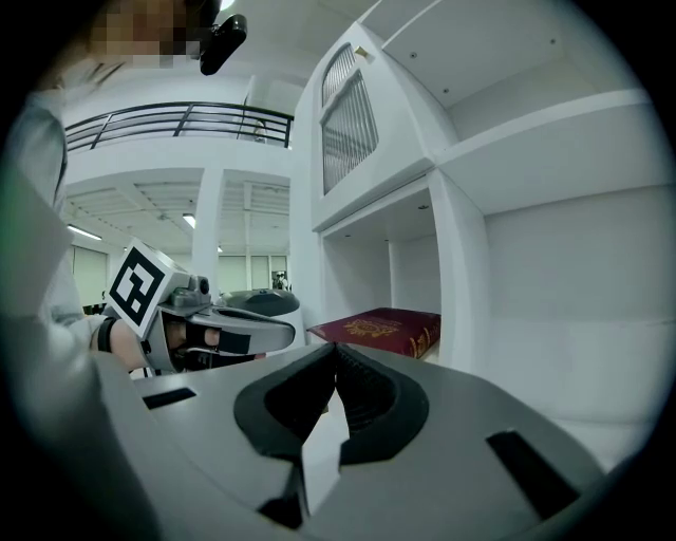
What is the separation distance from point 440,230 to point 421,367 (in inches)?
4.97

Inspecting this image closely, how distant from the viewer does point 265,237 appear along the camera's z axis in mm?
3915

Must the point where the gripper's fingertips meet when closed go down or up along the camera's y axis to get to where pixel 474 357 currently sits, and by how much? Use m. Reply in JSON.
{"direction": "down", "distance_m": 0.073}

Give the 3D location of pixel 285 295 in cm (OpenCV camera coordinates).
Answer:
(-32.3, 16.6, 94.6)

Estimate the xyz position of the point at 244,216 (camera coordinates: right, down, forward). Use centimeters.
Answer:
(-181.4, -101.1, 275.4)

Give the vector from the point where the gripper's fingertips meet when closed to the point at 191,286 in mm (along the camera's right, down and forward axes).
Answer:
(-153, -33, 31)

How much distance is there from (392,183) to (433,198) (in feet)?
0.18

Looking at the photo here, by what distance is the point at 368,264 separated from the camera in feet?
1.40

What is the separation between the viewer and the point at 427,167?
5.44 inches

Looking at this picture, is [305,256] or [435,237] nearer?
[435,237]

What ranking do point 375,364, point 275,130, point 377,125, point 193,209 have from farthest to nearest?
point 193,209 > point 275,130 > point 377,125 > point 375,364

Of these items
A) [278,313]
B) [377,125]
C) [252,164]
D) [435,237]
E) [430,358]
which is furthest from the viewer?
[252,164]

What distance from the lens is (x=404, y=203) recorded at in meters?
0.19

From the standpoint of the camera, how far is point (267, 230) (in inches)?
142.29

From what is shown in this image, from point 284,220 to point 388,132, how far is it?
3.43 meters

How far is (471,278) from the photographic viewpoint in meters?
0.15

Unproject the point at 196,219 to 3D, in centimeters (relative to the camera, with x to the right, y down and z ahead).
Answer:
(-134.2, -46.6, 119.0)

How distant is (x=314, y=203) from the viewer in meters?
0.36

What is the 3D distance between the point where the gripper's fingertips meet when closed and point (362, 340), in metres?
0.13

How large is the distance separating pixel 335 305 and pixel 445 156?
33.5cm

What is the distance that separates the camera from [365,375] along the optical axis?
0.07m

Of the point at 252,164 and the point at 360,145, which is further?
the point at 252,164

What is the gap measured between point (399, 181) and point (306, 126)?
1678mm

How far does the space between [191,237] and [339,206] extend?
4788mm

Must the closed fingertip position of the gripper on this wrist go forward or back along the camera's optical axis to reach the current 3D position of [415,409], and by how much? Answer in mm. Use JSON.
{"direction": "back", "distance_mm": 64}

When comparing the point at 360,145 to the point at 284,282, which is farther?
the point at 284,282

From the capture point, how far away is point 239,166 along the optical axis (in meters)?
1.40
